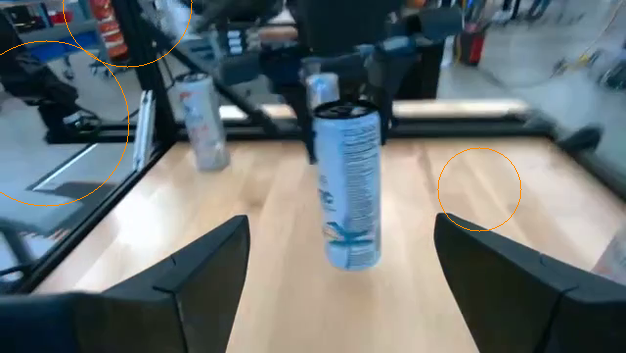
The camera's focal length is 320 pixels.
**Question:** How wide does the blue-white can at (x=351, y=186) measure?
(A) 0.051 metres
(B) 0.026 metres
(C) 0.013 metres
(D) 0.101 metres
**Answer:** A

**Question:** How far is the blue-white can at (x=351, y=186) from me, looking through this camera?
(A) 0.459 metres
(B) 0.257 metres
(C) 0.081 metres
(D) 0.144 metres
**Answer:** B

